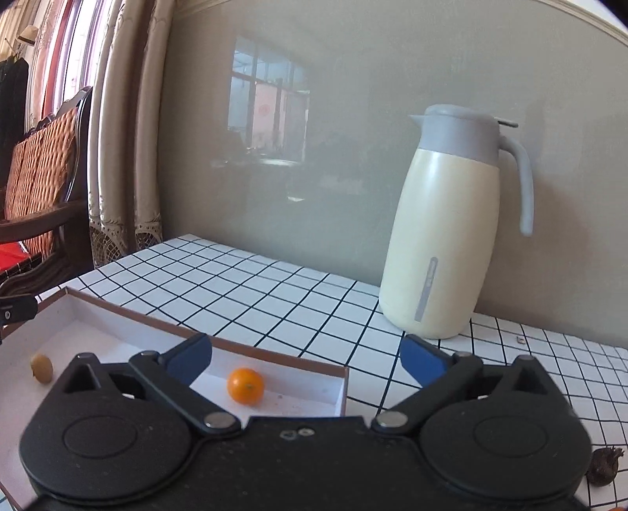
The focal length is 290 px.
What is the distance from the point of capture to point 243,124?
1.621 ft

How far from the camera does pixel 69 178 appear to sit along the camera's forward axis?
1.861 feet

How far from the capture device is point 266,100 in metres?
0.46

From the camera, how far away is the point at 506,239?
1.194 feet

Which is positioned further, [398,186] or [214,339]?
[398,186]

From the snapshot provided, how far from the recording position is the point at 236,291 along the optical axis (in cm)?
40.3

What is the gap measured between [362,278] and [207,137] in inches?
16.39

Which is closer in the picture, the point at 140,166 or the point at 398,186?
the point at 398,186

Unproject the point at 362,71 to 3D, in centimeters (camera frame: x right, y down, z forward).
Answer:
(8.6, -30.6, 37.9)

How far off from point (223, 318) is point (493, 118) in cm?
39.3

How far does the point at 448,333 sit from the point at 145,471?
356mm

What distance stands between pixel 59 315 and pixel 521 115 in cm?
66.4

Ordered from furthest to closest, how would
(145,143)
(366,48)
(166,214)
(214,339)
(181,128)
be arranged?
(166,214) → (181,128) → (145,143) → (366,48) → (214,339)

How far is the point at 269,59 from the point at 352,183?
0.924ft

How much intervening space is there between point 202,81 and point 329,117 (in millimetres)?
306

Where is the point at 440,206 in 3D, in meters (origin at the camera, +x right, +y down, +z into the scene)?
(0.141, -0.064, 0.281)

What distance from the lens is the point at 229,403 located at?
0.22 metres

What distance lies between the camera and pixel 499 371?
76mm

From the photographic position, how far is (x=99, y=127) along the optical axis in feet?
1.51

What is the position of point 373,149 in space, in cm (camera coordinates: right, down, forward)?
(10.2, -17.9, 41.5)

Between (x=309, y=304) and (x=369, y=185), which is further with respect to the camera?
(x=369, y=185)

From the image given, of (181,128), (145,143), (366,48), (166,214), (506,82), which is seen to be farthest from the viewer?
(166,214)

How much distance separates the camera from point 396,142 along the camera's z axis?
397mm
